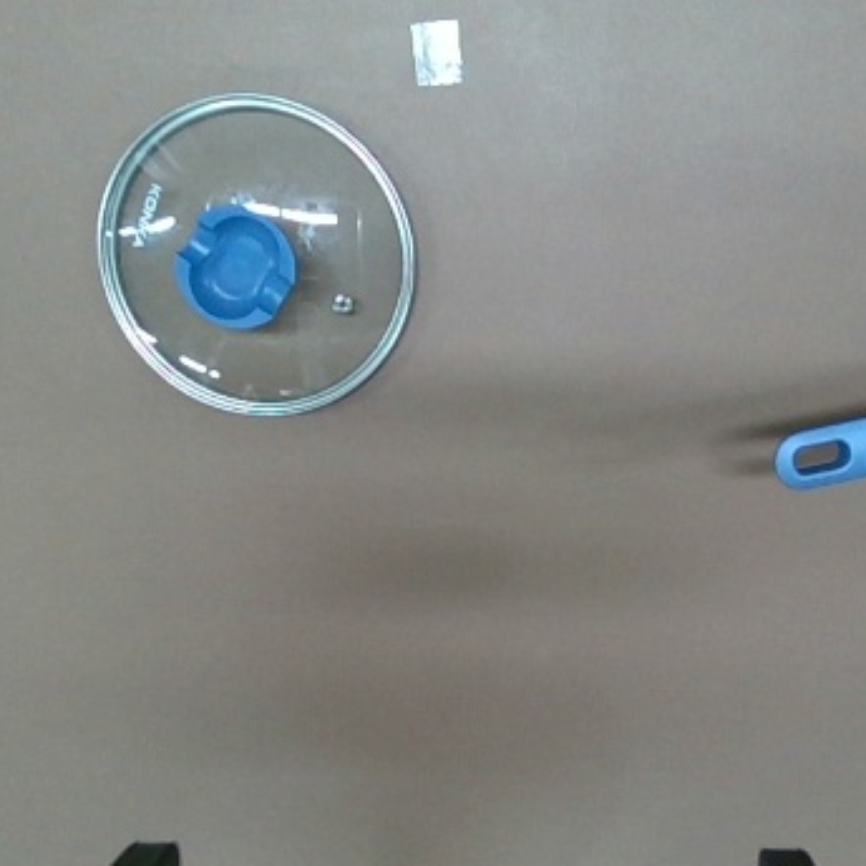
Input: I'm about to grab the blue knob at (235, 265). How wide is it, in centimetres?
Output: 5.4
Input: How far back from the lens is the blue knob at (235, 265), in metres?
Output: 0.492
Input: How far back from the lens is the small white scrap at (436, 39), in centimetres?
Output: 50.5
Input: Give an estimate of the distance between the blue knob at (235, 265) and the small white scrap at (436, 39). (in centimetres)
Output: 15.8
